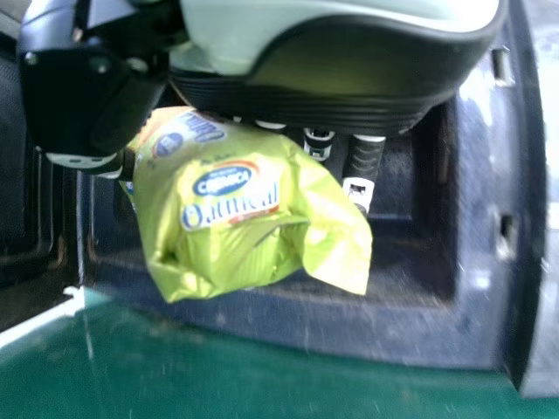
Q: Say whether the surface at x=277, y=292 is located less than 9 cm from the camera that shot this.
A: no
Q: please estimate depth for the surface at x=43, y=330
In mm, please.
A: ~195 mm
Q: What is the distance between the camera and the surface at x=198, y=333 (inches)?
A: ~8.8 in
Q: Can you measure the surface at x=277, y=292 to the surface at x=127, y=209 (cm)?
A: ~18.4 cm
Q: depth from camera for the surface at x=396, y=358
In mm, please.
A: ~179 mm
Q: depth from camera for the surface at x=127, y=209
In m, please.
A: ~0.293 m
